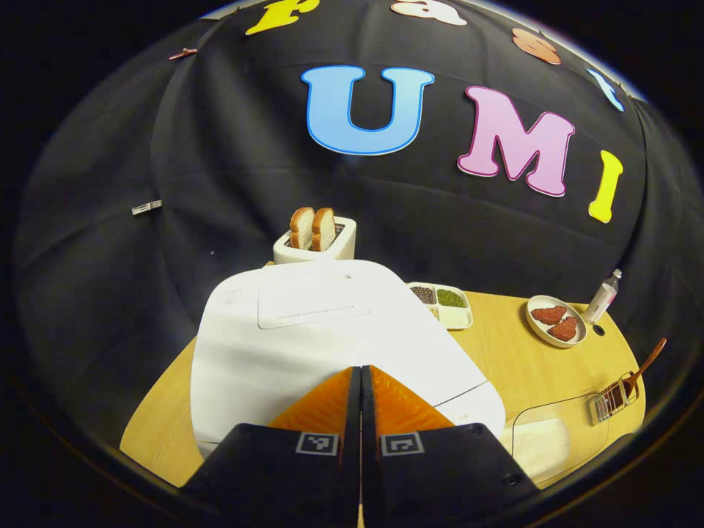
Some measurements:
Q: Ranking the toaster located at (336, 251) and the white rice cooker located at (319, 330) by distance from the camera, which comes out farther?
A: I think the toaster.
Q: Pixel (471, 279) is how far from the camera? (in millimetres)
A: Depth: 624mm.
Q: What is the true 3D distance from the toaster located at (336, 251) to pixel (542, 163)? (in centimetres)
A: About 60.6cm.
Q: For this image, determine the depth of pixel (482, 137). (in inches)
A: I'd say 17.0in.
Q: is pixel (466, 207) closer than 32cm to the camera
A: nope
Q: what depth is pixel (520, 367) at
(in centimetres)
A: I'd say 32.6cm.
